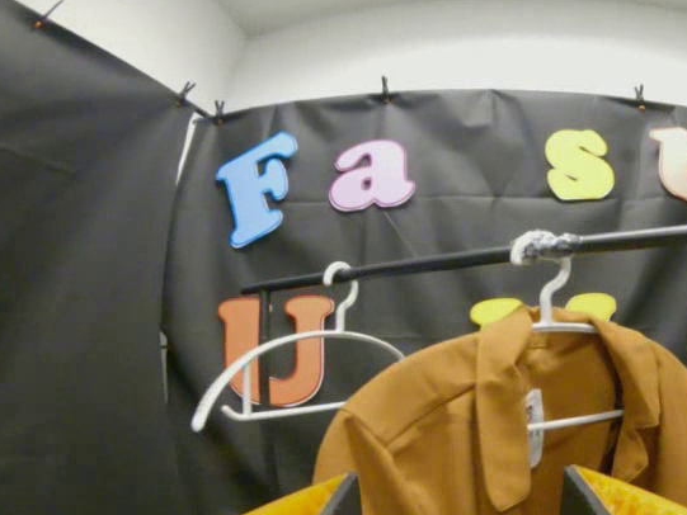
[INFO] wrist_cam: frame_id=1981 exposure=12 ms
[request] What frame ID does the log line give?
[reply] 1981
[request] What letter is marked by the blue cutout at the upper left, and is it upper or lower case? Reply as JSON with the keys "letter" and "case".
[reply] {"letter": "F", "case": "upper"}
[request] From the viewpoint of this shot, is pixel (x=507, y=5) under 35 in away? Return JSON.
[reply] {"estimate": false}
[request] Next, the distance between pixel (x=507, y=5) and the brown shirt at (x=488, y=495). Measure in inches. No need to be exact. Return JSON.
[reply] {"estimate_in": 76}
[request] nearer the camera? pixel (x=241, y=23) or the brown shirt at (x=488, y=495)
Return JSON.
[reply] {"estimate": "brown shirt at (x=488, y=495)"}
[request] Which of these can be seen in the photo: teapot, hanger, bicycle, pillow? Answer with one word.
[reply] Hanger
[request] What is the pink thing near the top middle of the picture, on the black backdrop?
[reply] A letter "a"
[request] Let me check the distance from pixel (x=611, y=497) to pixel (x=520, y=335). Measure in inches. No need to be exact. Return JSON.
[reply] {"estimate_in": 8}
